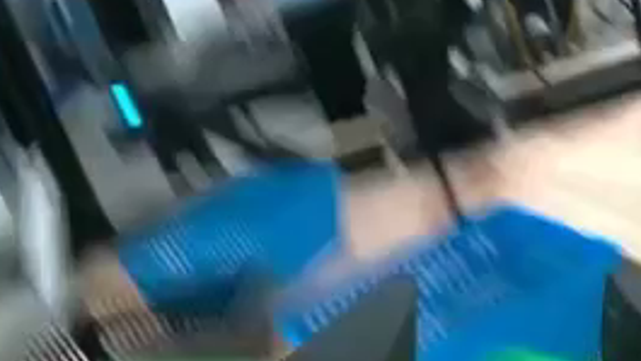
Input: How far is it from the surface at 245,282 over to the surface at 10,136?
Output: about 13.9 in
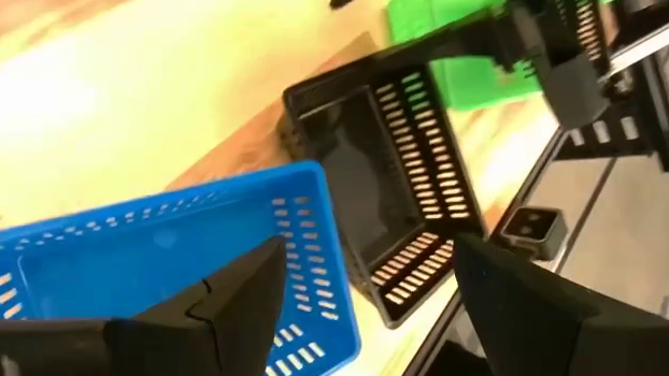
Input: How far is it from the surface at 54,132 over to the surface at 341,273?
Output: about 6.3 in
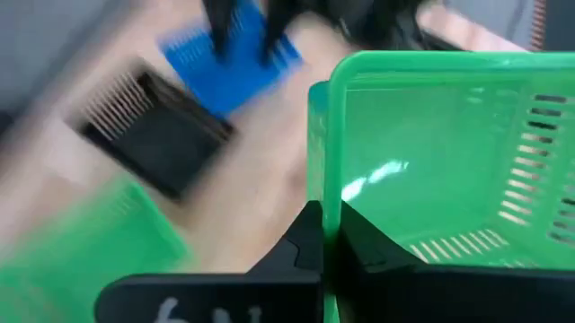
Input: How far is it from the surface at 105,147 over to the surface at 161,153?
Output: about 2.4 in
